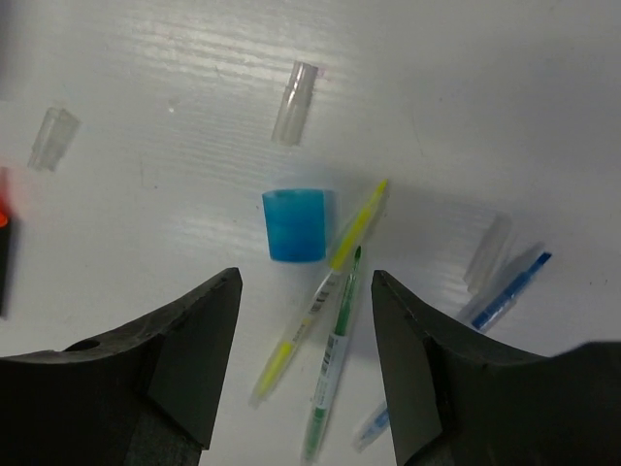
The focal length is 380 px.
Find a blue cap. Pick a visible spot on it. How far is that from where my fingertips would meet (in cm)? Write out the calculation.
Where the fingertips would meet: at (304, 279), depth ≈ 14.9 cm
Blue cap: at (294, 211), depth ≈ 16.5 cm
Forward = object depth − fingertip depth = 16.5 − 14.9 = 1.6 cm
Right of the fingertips ≈ -0.5 cm
Down from the fingertips ≈ -2.7 cm
Total distance = √(forward² + right² + down²) = √(1.6² + (-0.5)² + (-2.7)²) = 3.2 cm
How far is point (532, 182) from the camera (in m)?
0.154
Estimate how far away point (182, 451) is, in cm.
9.1
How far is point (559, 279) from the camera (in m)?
0.166
